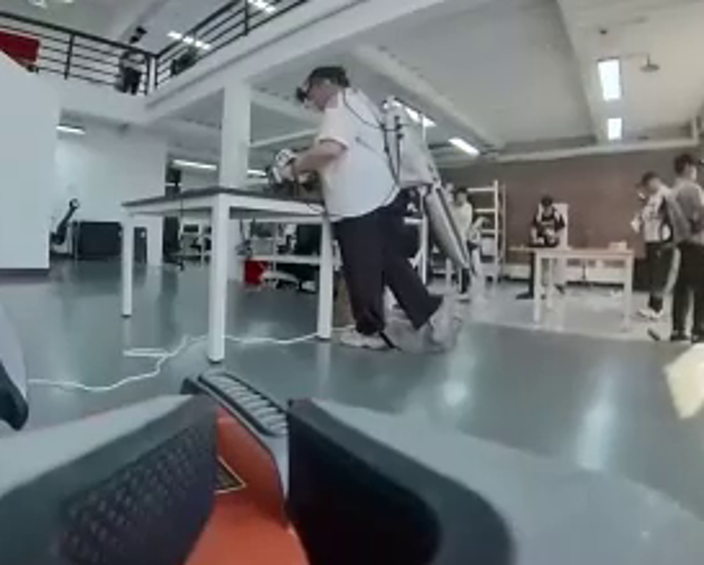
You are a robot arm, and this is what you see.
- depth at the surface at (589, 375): 1633 mm
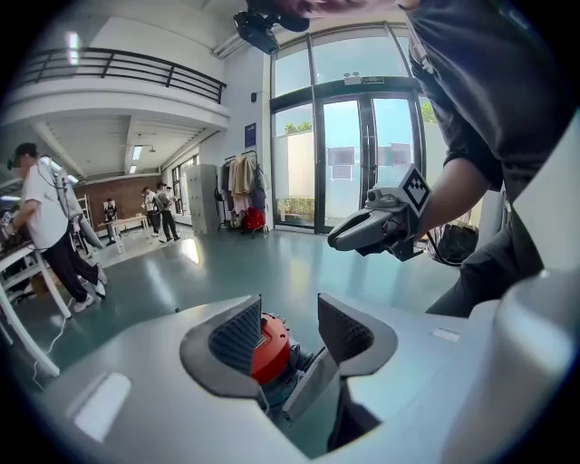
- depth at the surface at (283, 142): 2279 mm
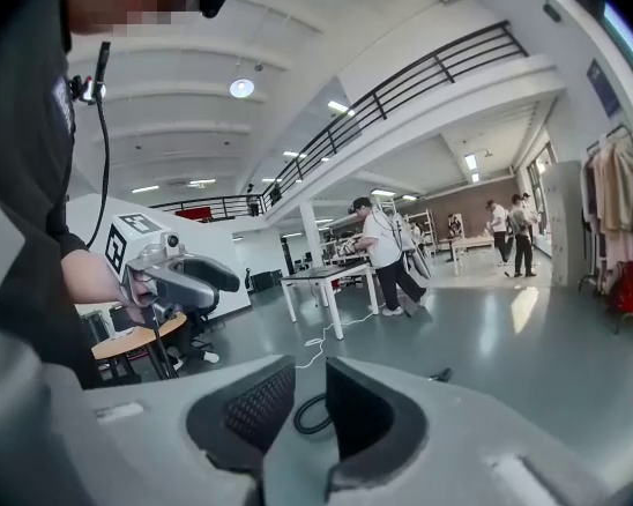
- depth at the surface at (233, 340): 2188 mm
